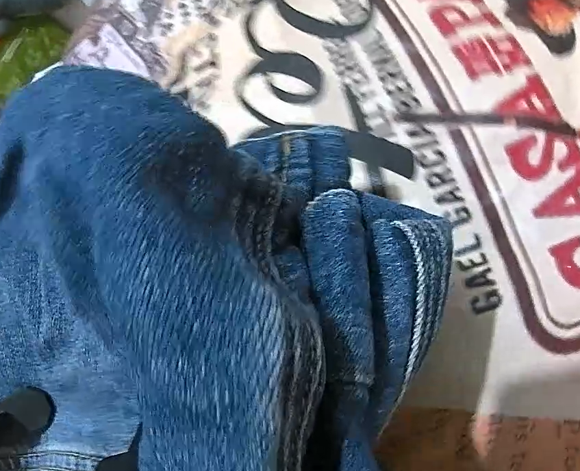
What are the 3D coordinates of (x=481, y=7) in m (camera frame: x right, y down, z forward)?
(0.107, -0.129, 0.191)

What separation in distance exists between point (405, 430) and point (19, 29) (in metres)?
1.764

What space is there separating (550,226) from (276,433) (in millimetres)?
145

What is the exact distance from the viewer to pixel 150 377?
0.229 ft

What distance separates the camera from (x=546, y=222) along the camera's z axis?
6.01 inches

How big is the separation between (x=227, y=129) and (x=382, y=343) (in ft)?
0.543

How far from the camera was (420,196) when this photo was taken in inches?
6.93

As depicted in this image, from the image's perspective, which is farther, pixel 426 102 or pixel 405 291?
pixel 426 102

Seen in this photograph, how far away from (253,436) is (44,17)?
185.9 cm

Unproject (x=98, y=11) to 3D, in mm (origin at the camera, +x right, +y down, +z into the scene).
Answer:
(-261, -340, 507)

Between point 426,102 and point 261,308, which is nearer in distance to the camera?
point 261,308

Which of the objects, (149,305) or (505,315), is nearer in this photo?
(149,305)

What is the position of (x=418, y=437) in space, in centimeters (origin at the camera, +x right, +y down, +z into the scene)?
(5.3, 7.7, 14.8)

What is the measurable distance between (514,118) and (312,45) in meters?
0.112

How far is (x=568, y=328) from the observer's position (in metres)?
0.135

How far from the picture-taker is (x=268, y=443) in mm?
66

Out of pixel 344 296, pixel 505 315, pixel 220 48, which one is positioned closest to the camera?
pixel 344 296

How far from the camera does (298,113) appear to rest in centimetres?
20.8

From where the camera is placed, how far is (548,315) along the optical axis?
14.1 cm

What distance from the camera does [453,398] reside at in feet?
0.484

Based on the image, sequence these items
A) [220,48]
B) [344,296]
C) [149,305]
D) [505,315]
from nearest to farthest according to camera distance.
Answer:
[149,305] → [344,296] → [505,315] → [220,48]

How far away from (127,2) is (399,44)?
438 mm

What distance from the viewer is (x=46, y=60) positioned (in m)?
1.347
